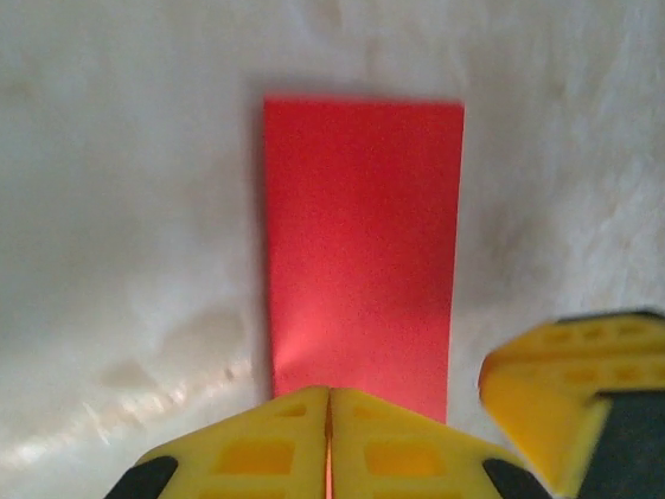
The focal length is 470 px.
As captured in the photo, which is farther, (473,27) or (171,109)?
(473,27)

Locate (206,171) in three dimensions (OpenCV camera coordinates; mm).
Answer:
(-33, -20, 121)

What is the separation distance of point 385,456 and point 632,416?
90mm

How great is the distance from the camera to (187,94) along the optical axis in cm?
11.4

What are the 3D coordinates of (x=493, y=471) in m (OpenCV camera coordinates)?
(0.021, 0.029, 0.062)

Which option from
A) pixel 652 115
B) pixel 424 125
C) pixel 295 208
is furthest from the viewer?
pixel 652 115

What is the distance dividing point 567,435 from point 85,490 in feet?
0.424

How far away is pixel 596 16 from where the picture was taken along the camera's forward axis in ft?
0.811

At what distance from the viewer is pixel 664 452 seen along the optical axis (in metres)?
0.126

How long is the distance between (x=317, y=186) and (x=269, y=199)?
0.70 inches

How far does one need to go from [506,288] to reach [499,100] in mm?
93

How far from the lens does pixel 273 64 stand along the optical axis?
127mm

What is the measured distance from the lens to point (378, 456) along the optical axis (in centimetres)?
7.2

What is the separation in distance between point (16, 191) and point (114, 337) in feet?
0.132

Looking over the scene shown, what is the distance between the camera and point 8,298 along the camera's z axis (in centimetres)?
9.7

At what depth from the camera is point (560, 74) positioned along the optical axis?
23.3 cm

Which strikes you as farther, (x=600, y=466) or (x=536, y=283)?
(x=536, y=283)

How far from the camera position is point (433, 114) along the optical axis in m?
0.174

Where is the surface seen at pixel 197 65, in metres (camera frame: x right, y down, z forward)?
(-0.034, -0.046, 0.114)

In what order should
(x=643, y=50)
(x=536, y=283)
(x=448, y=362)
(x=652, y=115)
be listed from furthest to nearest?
(x=652, y=115), (x=643, y=50), (x=536, y=283), (x=448, y=362)

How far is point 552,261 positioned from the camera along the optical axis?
0.266 metres

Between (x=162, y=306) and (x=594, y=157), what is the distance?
0.265 m

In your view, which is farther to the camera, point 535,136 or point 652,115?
point 652,115
